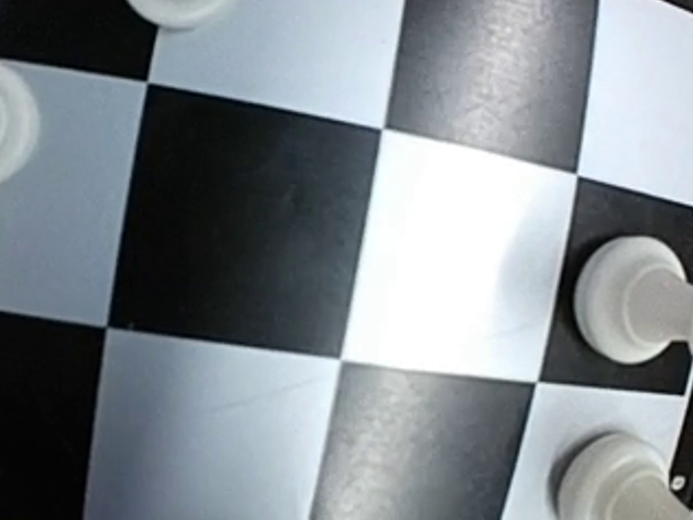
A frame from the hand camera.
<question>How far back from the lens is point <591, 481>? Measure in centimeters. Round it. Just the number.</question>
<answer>11</answer>
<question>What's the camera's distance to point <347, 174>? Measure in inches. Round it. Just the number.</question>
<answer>4</answer>
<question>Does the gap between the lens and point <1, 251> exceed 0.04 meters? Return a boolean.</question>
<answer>true</answer>
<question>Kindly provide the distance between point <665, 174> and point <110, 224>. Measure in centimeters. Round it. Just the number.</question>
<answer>8</answer>
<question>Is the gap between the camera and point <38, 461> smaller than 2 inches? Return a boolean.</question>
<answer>false</answer>
